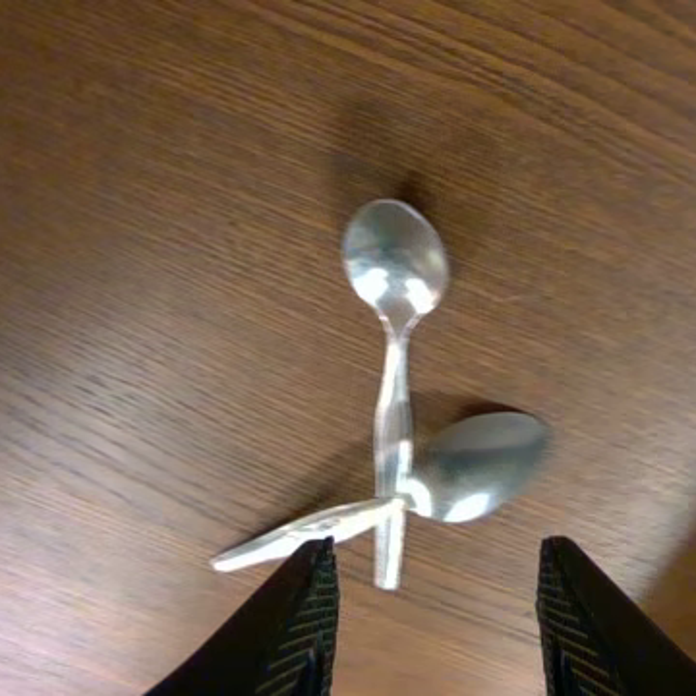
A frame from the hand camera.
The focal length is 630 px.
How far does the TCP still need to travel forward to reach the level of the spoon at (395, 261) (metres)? About 0.084 m.
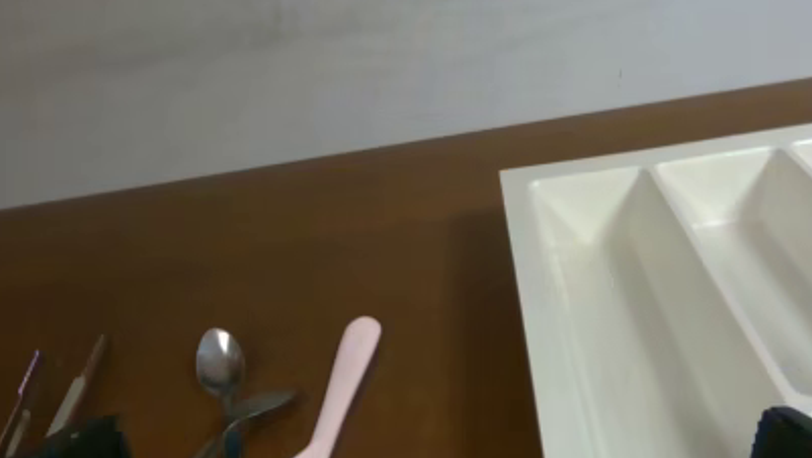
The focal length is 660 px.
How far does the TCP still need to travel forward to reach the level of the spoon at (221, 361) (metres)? About 0.223 m.
